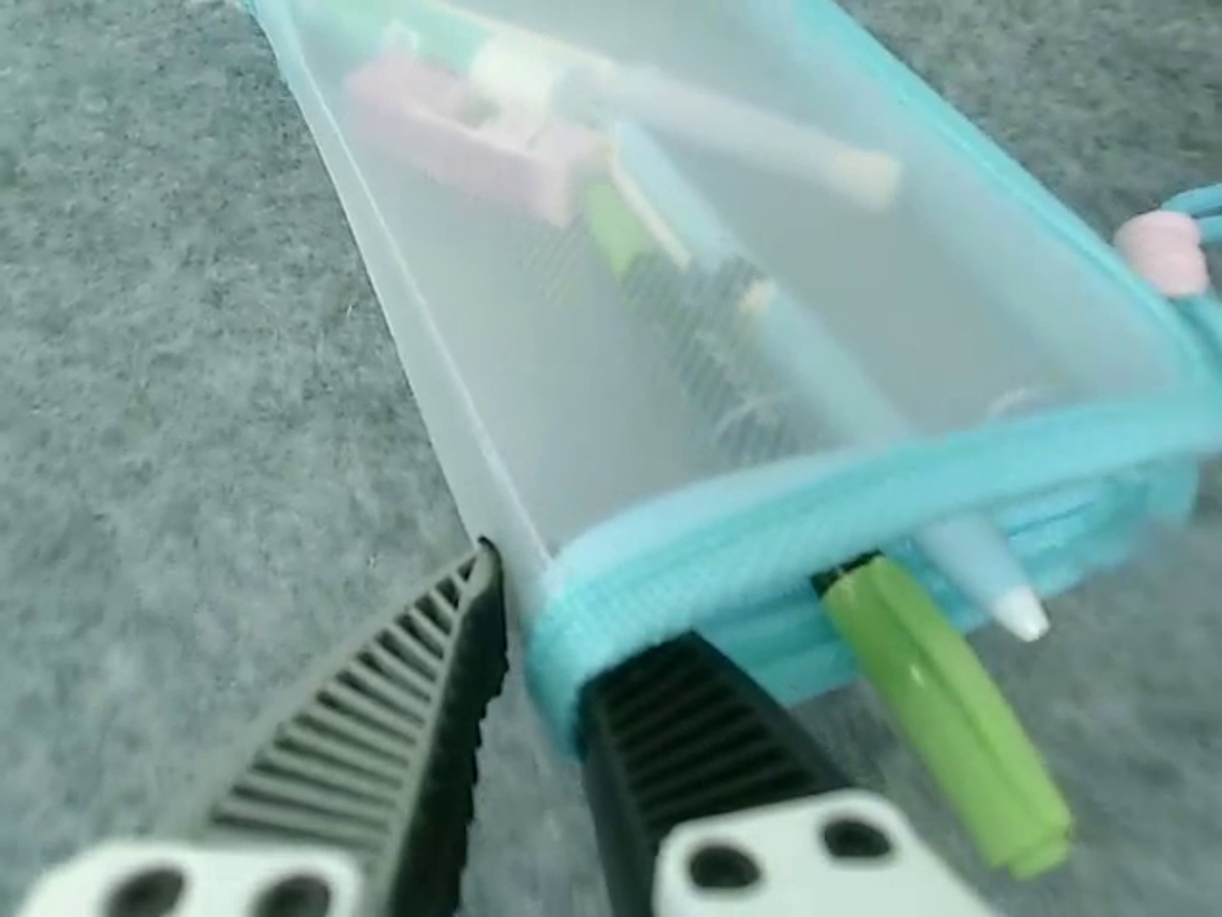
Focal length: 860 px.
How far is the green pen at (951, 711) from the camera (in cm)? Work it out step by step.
True size ≈ 1.3 cm
Edge pixels: (907, 740), (993, 684)
Size in the image = √((993 - 907)² + (740 - 684)²) = 103 px
Distance from the camera = focal length × true size / size in the image = 860 × 1.3 / 103 = 10.9 cm
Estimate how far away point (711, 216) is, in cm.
18.4
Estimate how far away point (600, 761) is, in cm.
9.0
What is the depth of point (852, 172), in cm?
19.1
